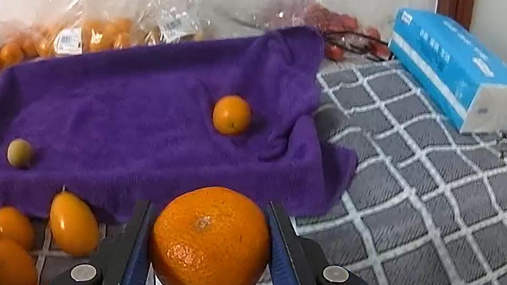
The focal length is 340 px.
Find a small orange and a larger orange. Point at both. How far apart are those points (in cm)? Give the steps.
Small orange: at (231, 114), depth: about 26.3 cm
Larger orange: at (210, 236), depth: about 9.4 cm
Gap across the image: about 4.5 cm
Depth gap = 26.3 - 9.4 = 16.9 cm
Total distance = sqrt(gap across the image^2 + depth gap^2) = sqrt(4.5^2 + 16.9^2) = 17.5 cm
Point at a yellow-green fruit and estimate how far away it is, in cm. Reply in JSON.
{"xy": [19, 153], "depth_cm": 25.8}
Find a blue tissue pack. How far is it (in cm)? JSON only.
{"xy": [480, 94], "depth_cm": 21.3}
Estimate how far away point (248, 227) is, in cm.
9.8
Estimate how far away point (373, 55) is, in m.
0.364
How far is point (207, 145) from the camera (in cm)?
26.9
